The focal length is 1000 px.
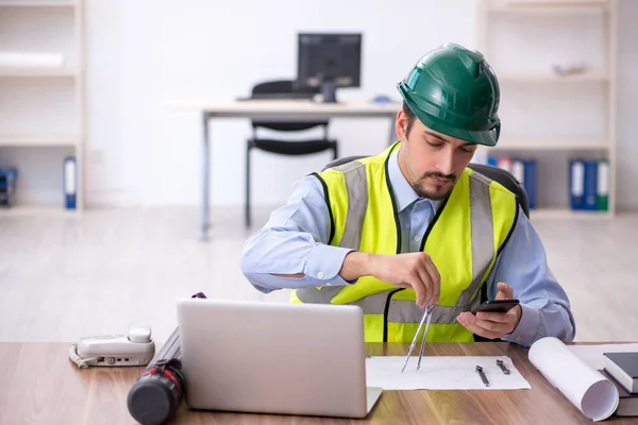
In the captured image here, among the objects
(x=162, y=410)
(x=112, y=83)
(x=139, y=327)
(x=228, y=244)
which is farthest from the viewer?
(x=112, y=83)

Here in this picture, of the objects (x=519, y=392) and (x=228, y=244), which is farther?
(x=228, y=244)

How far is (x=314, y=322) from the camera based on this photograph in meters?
1.47

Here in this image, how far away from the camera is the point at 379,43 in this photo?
6707 millimetres

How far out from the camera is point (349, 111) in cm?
576

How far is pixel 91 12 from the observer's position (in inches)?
261

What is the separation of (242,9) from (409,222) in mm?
4782

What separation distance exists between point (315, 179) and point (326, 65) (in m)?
3.82

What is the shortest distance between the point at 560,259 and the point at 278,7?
2.61m

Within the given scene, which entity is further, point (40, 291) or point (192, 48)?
point (192, 48)

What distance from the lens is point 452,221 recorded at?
82.2 inches

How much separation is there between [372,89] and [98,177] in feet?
6.47

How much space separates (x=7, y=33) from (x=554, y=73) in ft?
11.9

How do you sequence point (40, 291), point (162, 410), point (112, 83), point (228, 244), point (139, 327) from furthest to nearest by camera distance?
point (112, 83)
point (228, 244)
point (40, 291)
point (139, 327)
point (162, 410)

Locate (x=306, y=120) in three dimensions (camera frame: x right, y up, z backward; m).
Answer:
(-0.07, 0.55, -5.91)

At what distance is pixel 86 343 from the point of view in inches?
70.0

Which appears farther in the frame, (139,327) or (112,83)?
(112,83)

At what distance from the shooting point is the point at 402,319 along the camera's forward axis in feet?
6.80

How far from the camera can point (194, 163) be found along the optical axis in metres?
6.81

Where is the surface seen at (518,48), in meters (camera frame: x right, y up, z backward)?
(1.36, 1.12, -6.79)

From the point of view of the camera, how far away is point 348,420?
1541mm

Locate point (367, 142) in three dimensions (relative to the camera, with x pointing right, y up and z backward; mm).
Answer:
(334, 481, -6875)

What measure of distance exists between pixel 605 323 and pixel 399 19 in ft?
10.3
